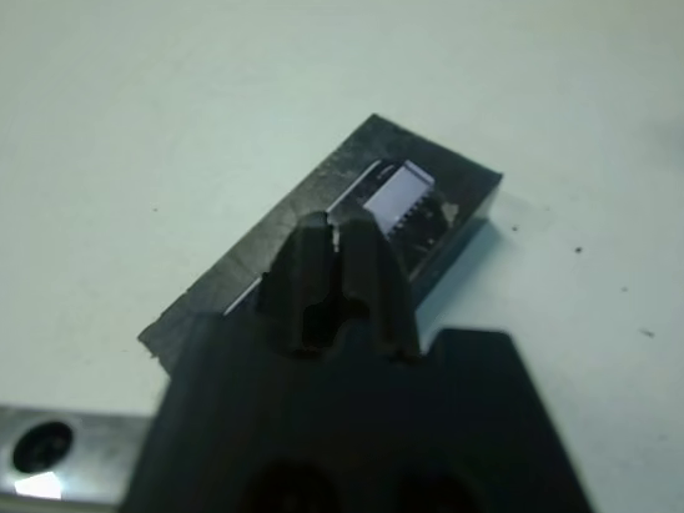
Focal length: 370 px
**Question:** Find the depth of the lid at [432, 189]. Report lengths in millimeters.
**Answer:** 110 millimeters

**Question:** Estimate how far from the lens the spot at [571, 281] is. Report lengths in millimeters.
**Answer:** 115 millimeters

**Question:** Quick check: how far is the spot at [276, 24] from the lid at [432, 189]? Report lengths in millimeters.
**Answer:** 158 millimeters

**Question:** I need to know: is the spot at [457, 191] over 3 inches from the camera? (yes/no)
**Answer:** yes

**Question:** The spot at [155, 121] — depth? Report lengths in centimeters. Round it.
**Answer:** 18 centimeters

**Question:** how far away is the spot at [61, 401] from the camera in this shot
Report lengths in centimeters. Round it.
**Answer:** 12 centimeters

